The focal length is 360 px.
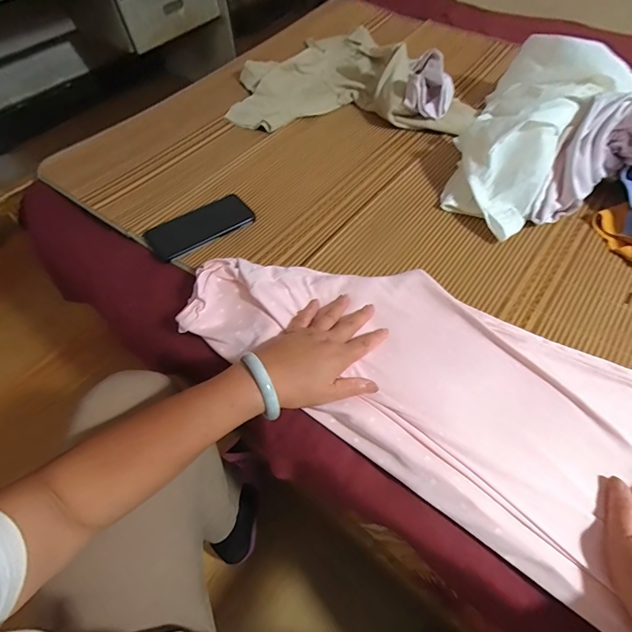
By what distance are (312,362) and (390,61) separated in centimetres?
64.2

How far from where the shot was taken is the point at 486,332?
0.437 m

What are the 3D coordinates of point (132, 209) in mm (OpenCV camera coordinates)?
(-315, -183, 618)

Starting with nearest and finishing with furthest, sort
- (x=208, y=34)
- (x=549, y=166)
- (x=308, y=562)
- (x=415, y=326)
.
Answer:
(x=415, y=326) → (x=549, y=166) → (x=308, y=562) → (x=208, y=34)

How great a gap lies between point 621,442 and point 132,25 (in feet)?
4.712

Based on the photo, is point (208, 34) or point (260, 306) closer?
point (260, 306)

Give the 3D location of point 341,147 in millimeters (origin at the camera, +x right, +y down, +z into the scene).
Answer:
(47, -320, 681)

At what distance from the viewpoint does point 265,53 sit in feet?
2.923

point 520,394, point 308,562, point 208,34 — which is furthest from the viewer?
point 208,34

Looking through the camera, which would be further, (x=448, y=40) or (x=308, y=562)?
(x=448, y=40)

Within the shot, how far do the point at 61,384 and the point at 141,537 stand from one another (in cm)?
76.6

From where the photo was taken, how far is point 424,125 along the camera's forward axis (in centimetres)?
68.4

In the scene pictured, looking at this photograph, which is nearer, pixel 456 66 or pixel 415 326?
pixel 415 326

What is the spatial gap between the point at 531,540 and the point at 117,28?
4.698ft

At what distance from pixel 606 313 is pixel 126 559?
67.3 cm

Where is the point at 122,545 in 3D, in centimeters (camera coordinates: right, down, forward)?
(-23.4, 27.8, 43.5)

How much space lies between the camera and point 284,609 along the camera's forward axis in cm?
66.6

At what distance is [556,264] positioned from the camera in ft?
1.660

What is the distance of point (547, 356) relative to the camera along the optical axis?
0.420 meters

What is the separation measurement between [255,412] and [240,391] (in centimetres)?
2.8

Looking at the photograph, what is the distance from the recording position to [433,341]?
0.436m

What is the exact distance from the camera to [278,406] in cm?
35.6

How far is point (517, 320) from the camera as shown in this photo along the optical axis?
18.11 inches
